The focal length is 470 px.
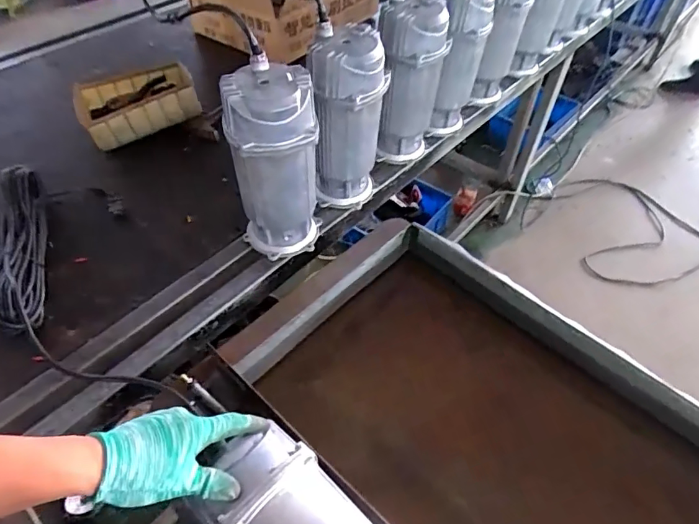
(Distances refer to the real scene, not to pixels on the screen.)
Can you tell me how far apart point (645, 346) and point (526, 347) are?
1.07 meters

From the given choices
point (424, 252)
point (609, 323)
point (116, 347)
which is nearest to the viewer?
point (116, 347)

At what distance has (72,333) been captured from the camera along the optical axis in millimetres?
733

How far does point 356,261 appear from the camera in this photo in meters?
0.83

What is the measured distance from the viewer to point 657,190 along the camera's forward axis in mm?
2376

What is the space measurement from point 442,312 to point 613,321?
1089 mm

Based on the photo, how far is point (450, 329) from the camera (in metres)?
0.88

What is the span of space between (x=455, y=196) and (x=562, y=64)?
0.68 metres

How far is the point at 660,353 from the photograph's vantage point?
1626 millimetres

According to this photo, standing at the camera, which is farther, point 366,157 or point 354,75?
point 366,157

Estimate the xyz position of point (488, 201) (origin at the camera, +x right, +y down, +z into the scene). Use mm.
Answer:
(550, -239, 1872)

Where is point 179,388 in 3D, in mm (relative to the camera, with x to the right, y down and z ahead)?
(-221, 164, 616)

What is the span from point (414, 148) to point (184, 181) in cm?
50.3

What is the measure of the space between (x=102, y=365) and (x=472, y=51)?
0.85 metres

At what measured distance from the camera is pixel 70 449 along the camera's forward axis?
0.40 metres

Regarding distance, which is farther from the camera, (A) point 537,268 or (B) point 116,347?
(A) point 537,268

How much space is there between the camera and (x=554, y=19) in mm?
1187

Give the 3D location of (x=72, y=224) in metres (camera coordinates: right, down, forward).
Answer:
(-0.538, -0.073, 0.923)

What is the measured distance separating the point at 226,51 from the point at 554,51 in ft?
3.07

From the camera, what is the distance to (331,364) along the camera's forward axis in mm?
886

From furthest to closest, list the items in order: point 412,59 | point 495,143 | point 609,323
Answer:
point 495,143
point 609,323
point 412,59

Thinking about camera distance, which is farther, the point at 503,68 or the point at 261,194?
the point at 503,68

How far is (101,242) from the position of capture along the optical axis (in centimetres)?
89.3
